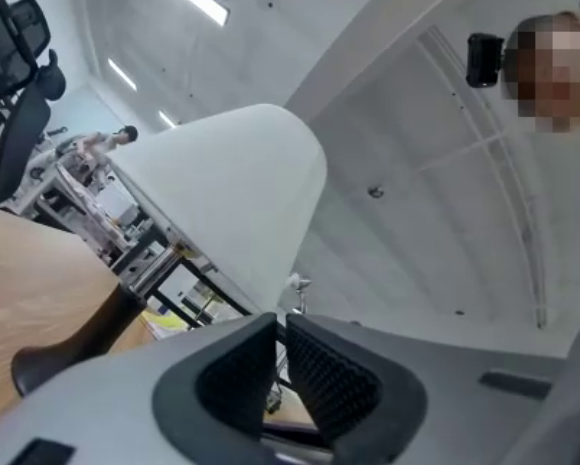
Q: How far does the shade at (233, 197) lie from the point of view of this shot?
A: 0.13 m.
Q: Is the point at (331, 72) nearer to the camera than the point at (349, 155), or the other way round?
A: The point at (331, 72).
Q: What's the distance to the point at (290, 109) from the camera position?
A: 1.42 m.
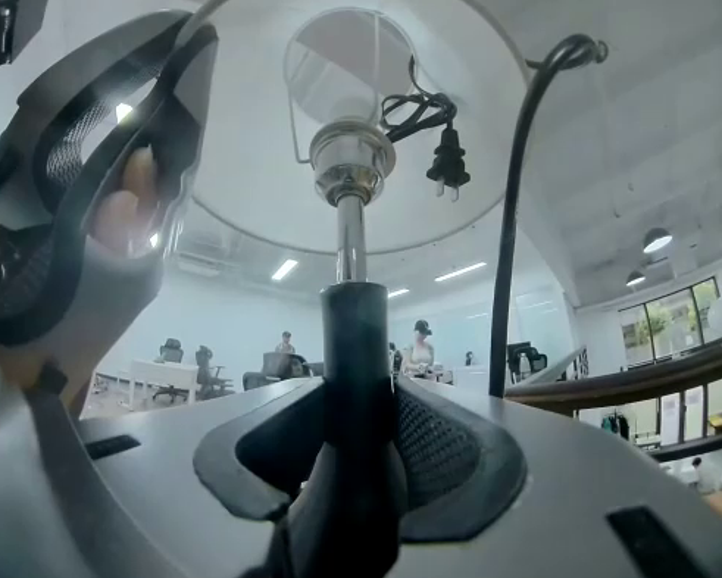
Q: How far does the point at (178, 275) lie from the point of view of this shot?
A: 4.40 m.
Q: Is the point at (537, 322) nearer to the camera than the point at (205, 286), or the other way round?
A: The point at (537, 322).
Q: What's the distance to the point at (241, 346) from the camera position?
A: 4.88 m.
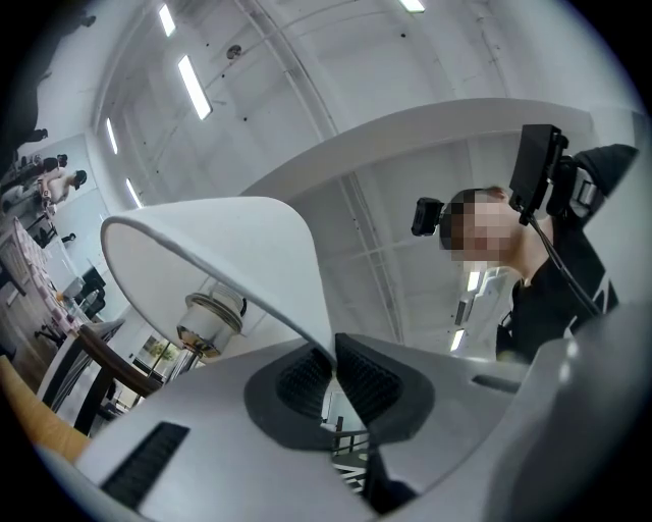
Q: How far does the point at (358, 154) lie from the point of view of this shot?
A: 0.77 m.
Q: Is the point at (429, 160) nearer to the camera than the point at (395, 225), or the other way round?
A: The point at (429, 160).
Q: What's the distance to the point at (394, 172) from the camera position?
A: 1.82 m.
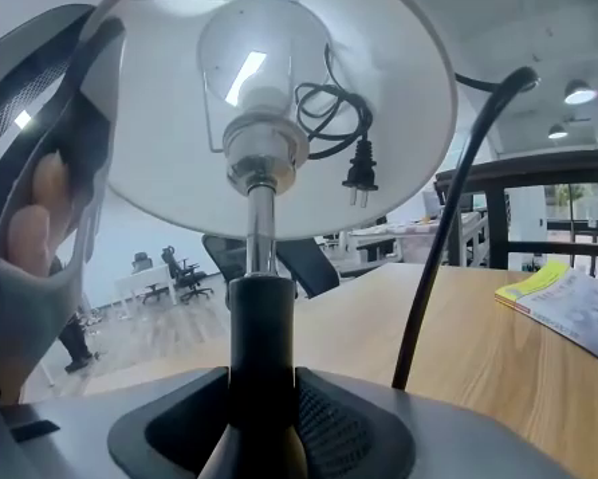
Q: How far does the point at (357, 324) lie from the point of view of this shot?
A: 0.32 m.
Q: Is the point at (397, 324) nearer to the camera than the point at (429, 218), or the other way round?
A: The point at (397, 324).
Q: What's the distance to the point at (125, 349) from the camera position?
A: 1.63 m.
